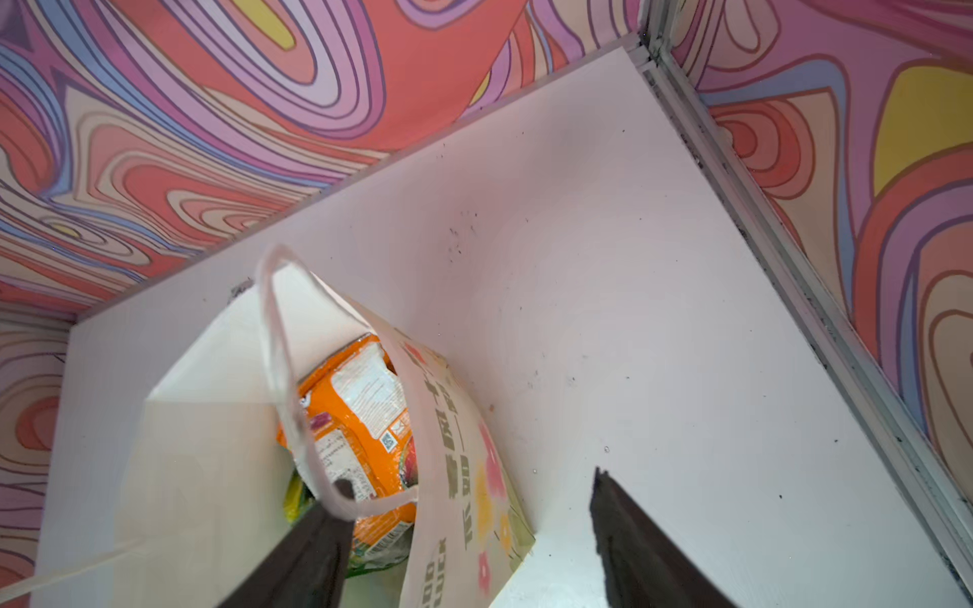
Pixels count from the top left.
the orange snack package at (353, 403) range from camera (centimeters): 26
